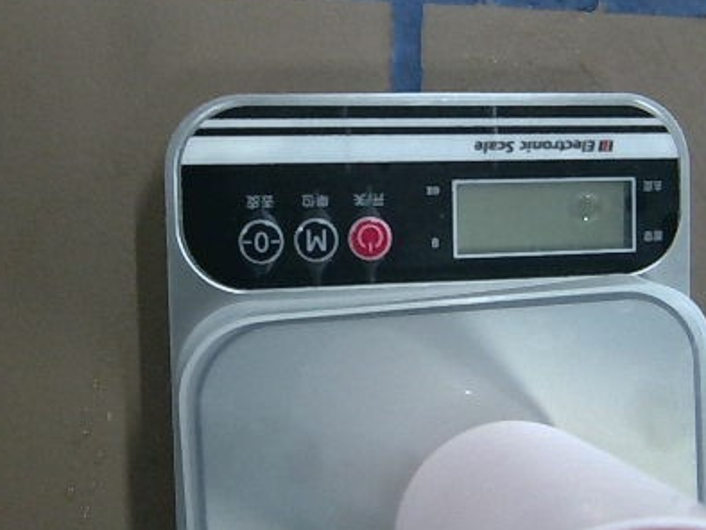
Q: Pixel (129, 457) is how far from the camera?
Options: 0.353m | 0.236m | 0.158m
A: 0.236m
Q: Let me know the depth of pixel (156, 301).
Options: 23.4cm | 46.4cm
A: 23.4cm
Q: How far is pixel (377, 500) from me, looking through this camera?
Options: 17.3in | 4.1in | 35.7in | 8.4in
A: 8.4in
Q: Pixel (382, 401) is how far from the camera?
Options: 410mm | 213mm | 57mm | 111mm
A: 213mm
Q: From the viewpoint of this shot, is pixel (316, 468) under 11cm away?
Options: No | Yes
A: No
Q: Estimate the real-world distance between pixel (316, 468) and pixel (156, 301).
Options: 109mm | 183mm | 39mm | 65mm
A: 65mm
